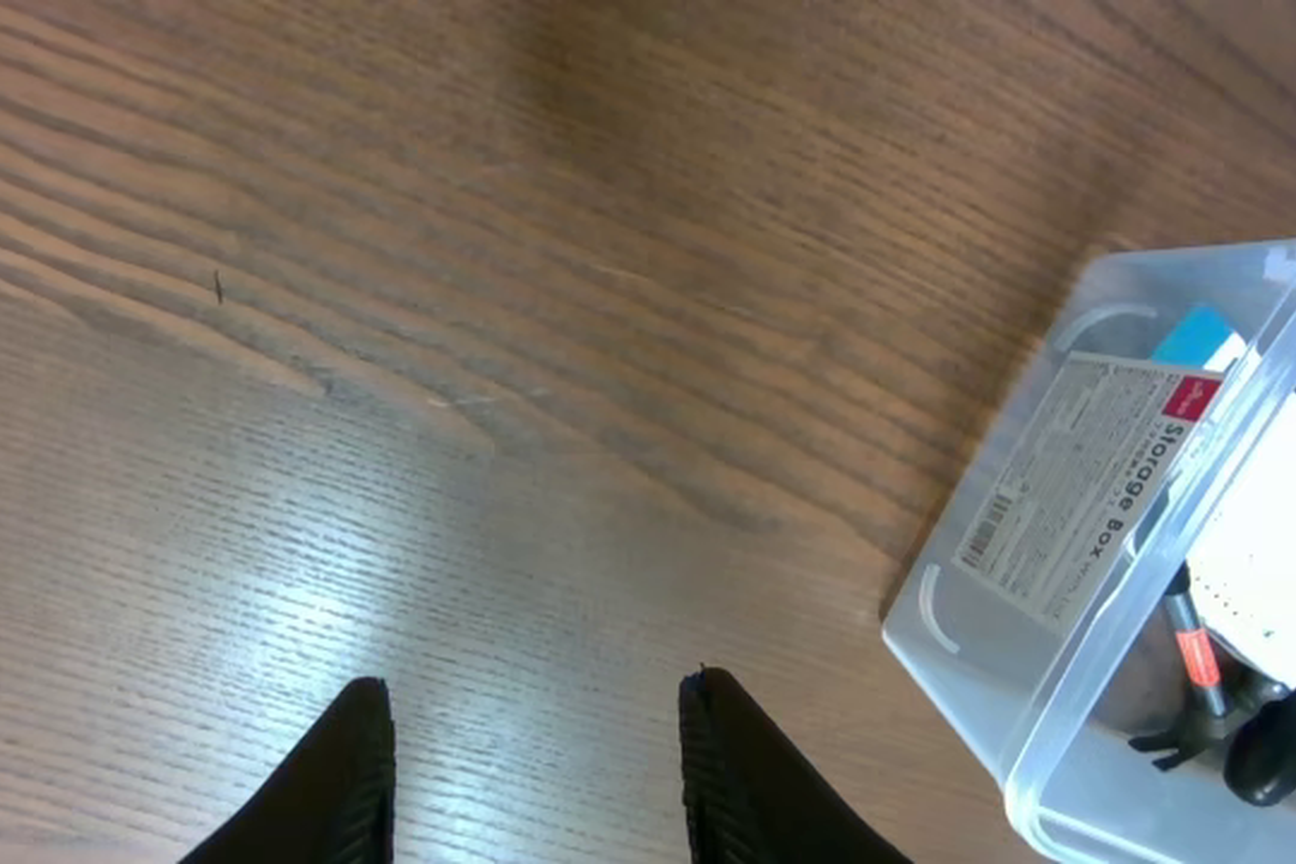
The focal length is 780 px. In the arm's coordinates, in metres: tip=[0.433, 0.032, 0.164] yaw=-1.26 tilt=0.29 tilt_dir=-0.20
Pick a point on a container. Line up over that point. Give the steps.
Container: at (1047, 675)
Spot straight below the gripper: (498, 431)
Error right in the image ≈ 0.141 m
Error up in the image ≈ -0.051 m
Image right, in the arm's axes = (cos(yaw), sin(yaw)) = (cos(-1.26), sin(-1.26)) = (0.306, -0.952)
Image up, in the arm's axes = (-sin(yaw), cos(yaw)) = (0.952, 0.306)
Move = error right * image right + error up * image up = 0.141 * (0.306, -0.952) + (-0.051) * (0.952, 0.306) = (-0.005, -0.150) m
New position = tip + move = (0.433, 0.032) + (-0.005, -0.150) = (0.428, -0.118) m
Distance to move = sqrt((-0.005)^2 + (-0.150)^2) = 0.150 m
Lined up to begin with (within 0.02 m)? 0.150 >= 0.02, so no
